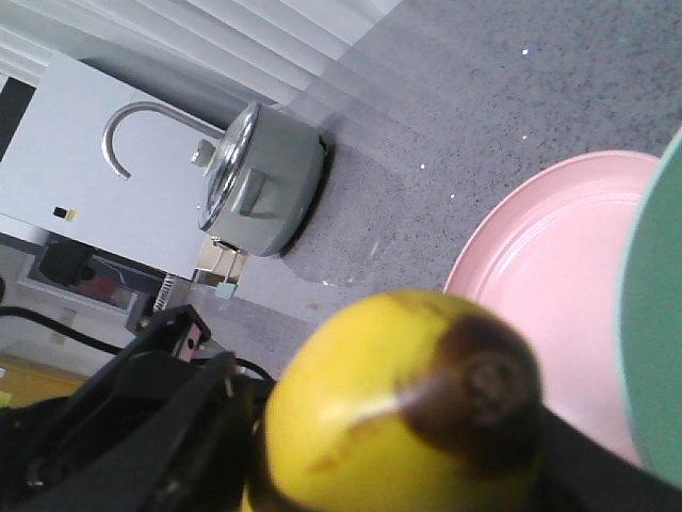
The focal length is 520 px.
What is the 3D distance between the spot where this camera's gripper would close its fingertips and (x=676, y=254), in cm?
13.1

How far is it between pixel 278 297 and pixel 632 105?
2.011 ft

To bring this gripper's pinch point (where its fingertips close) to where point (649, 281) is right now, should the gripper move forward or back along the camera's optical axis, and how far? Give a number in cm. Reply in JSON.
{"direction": "forward", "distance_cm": 5.9}

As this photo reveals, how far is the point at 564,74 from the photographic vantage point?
412mm

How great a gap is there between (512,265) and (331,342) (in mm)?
306

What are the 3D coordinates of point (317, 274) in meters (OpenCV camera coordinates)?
(-0.029, 0.043, 0.733)

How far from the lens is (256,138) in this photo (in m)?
0.808

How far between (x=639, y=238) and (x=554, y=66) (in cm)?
29.5

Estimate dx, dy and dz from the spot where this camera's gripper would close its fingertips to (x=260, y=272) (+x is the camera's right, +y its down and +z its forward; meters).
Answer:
(-0.153, 0.024, 0.904)

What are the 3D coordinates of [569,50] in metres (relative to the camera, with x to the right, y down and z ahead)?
(0.183, -0.152, 0.418)

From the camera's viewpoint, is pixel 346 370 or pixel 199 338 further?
pixel 199 338

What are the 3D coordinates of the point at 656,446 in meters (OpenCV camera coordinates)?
(0.090, 0.057, 0.148)

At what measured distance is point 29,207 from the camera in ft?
5.331

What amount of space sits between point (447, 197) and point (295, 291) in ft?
1.154

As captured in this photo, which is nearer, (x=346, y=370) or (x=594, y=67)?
(x=346, y=370)

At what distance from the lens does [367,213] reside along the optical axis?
65.3 centimetres

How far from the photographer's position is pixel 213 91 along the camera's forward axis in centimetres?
157.1

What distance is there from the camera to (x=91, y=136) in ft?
5.318

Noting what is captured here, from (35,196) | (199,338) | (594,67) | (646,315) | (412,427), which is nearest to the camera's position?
(412,427)

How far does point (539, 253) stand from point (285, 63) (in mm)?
1014

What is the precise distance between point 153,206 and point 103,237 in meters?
0.190

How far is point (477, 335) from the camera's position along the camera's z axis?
7.8 centimetres

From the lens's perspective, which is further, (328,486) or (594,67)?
(594,67)

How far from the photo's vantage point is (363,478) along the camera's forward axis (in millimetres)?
75

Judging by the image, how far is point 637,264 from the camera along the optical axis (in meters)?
0.177

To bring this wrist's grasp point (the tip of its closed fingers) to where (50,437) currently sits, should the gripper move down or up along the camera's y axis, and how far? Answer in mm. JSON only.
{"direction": "down", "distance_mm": 27}

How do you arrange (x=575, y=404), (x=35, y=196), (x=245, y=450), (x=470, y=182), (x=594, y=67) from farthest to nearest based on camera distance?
(x=35, y=196) > (x=470, y=182) > (x=594, y=67) > (x=575, y=404) > (x=245, y=450)
